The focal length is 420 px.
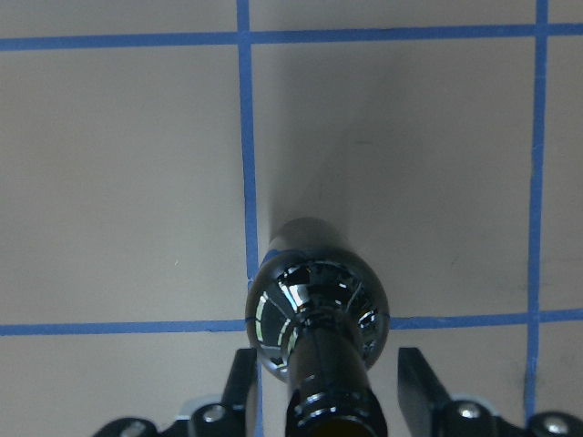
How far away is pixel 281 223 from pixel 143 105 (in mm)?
148

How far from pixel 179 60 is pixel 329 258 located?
0.733 ft

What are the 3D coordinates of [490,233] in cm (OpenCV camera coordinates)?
(16.6, 1.3, 35.8)

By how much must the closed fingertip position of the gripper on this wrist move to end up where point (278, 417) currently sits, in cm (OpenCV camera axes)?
(-2.7, 12.0, 21.5)

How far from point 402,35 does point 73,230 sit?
31.6 centimetres

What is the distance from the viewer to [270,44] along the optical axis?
33.9 cm

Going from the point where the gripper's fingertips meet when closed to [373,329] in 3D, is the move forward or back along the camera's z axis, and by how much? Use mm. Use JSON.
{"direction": "forward", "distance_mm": 47}

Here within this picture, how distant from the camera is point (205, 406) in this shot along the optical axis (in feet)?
0.373

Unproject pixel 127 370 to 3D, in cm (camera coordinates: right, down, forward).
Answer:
(-14.7, 13.4, 37.0)

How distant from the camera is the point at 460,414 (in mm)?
108

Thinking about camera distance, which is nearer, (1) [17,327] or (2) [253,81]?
(2) [253,81]

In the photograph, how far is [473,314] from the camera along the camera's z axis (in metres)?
0.366

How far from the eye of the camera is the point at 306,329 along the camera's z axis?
0.596 ft

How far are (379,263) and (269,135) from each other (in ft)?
0.469

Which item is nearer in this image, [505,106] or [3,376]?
[505,106]

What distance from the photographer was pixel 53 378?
1.215 ft

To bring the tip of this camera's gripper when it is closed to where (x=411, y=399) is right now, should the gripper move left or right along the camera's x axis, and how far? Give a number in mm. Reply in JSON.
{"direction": "right", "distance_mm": 25}

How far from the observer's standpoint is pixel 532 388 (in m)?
0.374

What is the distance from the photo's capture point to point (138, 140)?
0.347m

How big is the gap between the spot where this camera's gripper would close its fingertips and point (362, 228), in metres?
0.208

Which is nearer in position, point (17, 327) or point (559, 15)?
point (559, 15)

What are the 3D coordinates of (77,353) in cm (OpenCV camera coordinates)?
(-19.0, 11.9, 36.8)

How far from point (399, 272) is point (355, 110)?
14.2 centimetres

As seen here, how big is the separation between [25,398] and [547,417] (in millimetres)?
420

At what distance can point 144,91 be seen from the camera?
1.123ft
